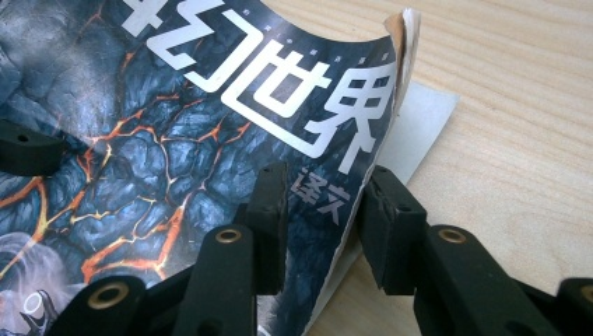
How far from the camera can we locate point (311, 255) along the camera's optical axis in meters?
0.092

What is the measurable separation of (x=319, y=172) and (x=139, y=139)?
0.079 metres

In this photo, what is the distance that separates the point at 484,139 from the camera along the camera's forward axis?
0.407 ft

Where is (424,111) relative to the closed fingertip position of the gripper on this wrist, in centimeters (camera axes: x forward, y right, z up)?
(2.0, 4.7, 3.1)

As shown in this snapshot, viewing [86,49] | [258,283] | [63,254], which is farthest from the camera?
[86,49]

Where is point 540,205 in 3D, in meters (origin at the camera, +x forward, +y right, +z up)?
(0.111, 0.090, -0.014)

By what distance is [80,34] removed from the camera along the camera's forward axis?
156 millimetres

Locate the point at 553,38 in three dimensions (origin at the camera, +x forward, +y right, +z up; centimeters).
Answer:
(13.7, 11.7, 5.9)

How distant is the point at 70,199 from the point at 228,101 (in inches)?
3.19

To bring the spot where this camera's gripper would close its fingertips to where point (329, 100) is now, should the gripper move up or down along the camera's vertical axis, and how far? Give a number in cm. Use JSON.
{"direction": "up", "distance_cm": 3.1}

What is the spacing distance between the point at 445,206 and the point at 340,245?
0.052 metres

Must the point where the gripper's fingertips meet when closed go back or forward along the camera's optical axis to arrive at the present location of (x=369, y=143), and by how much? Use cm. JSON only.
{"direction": "back", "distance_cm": 2.0}

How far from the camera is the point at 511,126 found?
0.408 ft

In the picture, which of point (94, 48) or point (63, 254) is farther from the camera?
point (94, 48)

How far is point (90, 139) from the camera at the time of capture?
0.130m

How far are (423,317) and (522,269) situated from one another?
0.061 meters

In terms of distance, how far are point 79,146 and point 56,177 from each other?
0.023 metres

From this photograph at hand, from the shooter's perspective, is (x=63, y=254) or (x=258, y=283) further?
(x=63, y=254)

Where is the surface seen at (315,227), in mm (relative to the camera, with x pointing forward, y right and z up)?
(94, 6, -18)

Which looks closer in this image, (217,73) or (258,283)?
(258,283)

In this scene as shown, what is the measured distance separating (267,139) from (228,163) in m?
0.017

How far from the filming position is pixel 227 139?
117mm

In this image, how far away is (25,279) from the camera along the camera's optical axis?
12.7cm

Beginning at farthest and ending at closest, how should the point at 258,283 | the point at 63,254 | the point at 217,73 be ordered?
1. the point at 217,73
2. the point at 63,254
3. the point at 258,283

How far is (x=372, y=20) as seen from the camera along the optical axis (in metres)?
0.157

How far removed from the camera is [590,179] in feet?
0.368

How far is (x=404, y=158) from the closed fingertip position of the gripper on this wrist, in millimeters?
40
